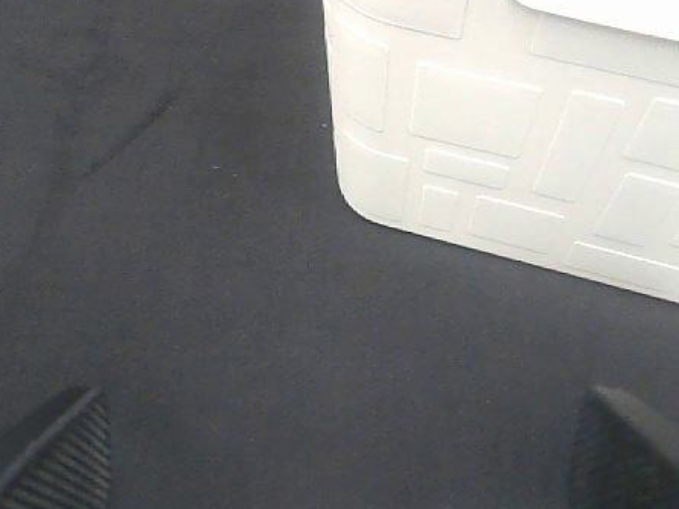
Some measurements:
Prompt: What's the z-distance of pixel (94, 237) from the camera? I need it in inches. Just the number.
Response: 15.5

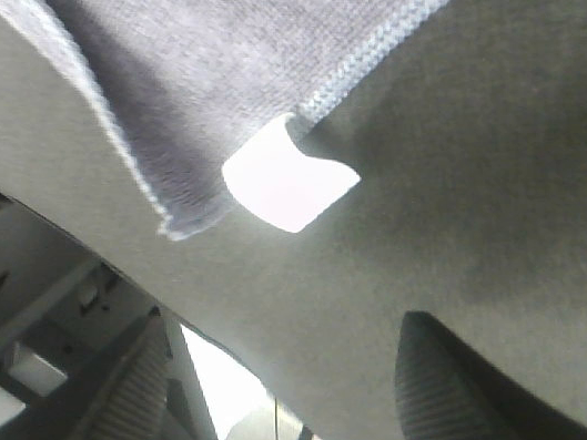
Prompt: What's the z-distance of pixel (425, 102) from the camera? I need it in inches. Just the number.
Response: 4.7

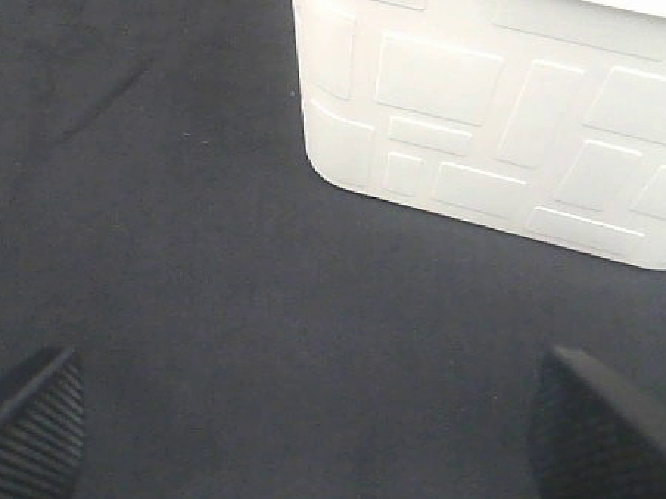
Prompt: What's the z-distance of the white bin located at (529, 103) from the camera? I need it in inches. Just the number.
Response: 11.7

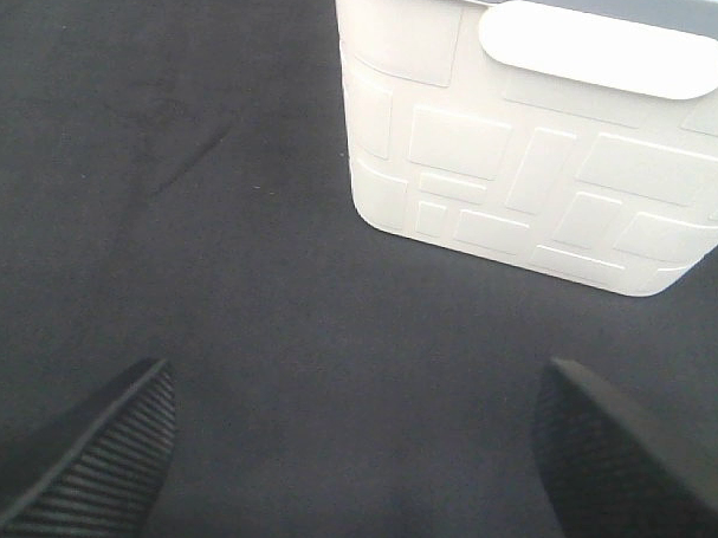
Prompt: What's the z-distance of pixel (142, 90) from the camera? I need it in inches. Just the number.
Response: 18.3

